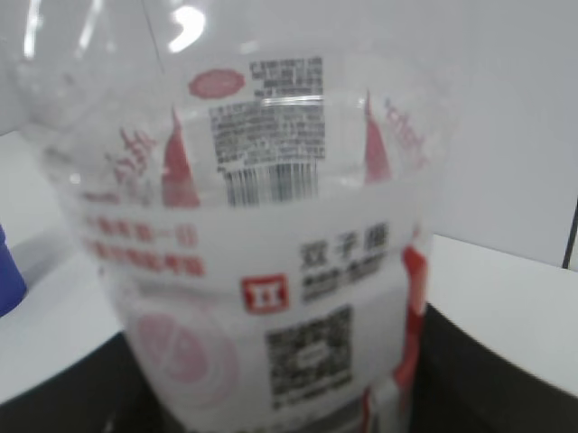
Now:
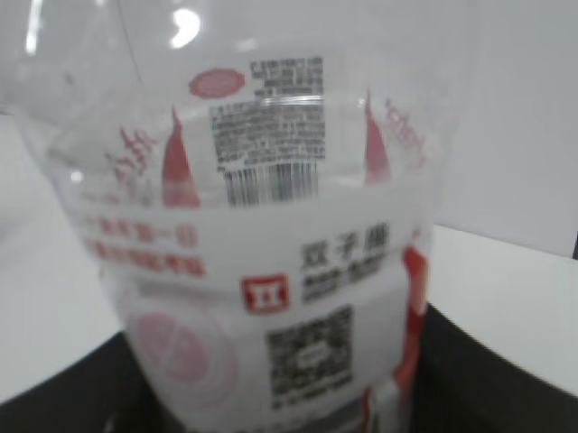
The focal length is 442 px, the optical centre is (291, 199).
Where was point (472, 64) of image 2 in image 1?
[479, 113]
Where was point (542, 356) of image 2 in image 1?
[536, 359]
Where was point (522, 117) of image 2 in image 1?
[521, 158]
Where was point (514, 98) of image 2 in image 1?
[514, 143]
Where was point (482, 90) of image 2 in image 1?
[487, 135]
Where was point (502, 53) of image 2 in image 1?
[504, 107]
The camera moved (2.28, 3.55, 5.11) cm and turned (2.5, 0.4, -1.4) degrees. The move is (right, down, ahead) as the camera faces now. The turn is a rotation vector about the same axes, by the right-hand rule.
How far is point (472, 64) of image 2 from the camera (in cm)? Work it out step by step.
Same point in image 1: (479, 113)
Lens distortion: small
Corrected for the turn = (479, 113) rotated by (-2.5, -0.4, 1.4) degrees = (476, 138)
Shift in y = 138 - 64 = 74 px
Pixels from centre = 138 - 199 = -61 px
Depth = (focal length · move down - pixels from centre · move ahead) / shift = (442 · 3.55 - (-61) · 5.11) / 74 = (1569.1 - (-311.71)) / 74 = 1880.81 / 74 = 25.4 cm
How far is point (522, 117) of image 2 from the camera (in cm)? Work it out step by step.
Same point in image 1: (521, 158)
Lens distortion: small
Corrected for the turn = (521, 158) rotated by (-2.5, -0.4, 1.4) degrees = (517, 183)
Shift in y = 183 - 117 = 66 px
Pixels from centre = 183 - 199 = -16 px
Depth = (focal length · move down - pixels from centre · move ahead) / shift = (442 · 3.55 - (-16) · 5.11) / 66 = (1569.1 - (-81.76)) / 66 = 1650.86 / 66 = 25.0 cm
